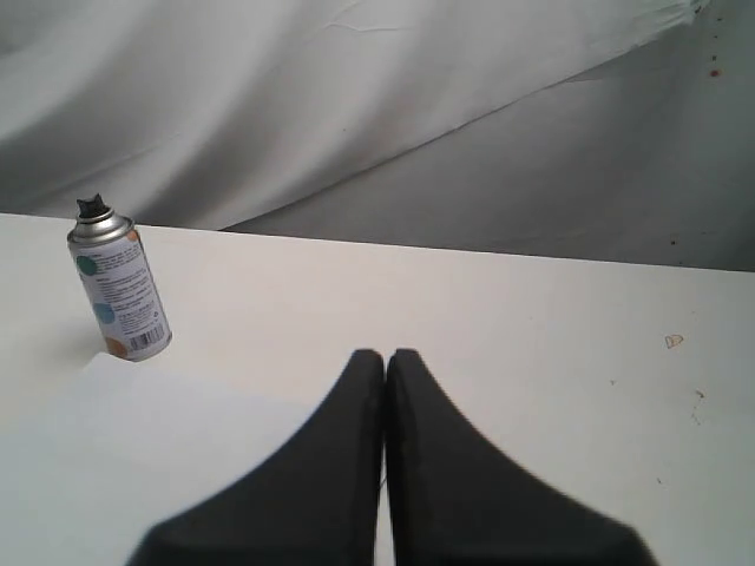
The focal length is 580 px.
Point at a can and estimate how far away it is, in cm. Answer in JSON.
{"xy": [106, 247], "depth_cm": 52.9}
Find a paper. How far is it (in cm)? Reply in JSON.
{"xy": [137, 442], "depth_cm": 47.3}
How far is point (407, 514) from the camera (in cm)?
6.8
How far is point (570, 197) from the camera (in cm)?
90.2
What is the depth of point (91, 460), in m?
0.461
